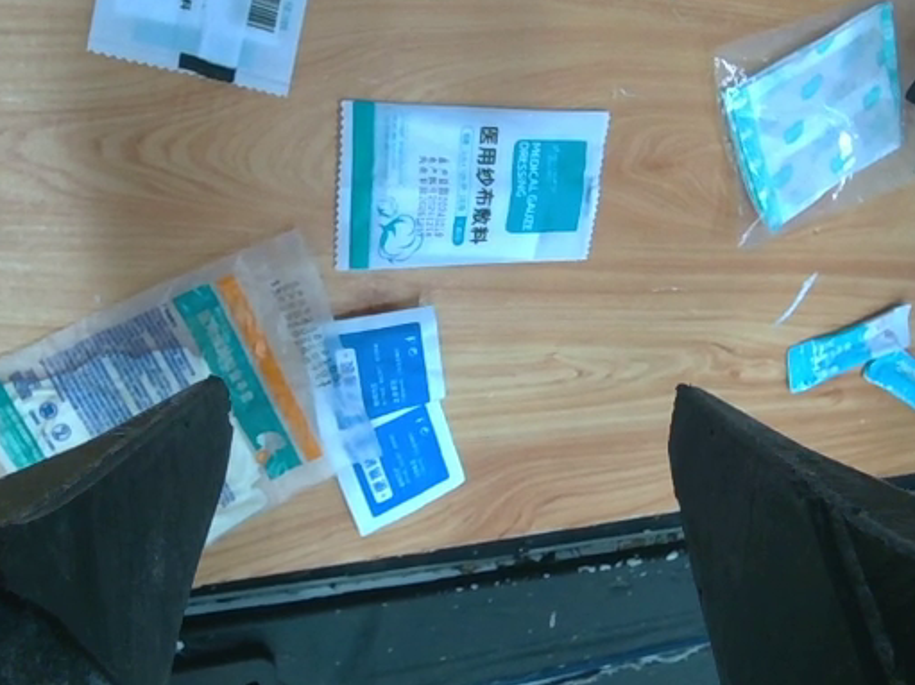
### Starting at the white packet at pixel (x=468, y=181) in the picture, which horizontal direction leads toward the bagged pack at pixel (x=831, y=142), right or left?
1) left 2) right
2

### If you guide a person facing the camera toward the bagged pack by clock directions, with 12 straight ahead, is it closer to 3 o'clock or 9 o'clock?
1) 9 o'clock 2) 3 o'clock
1

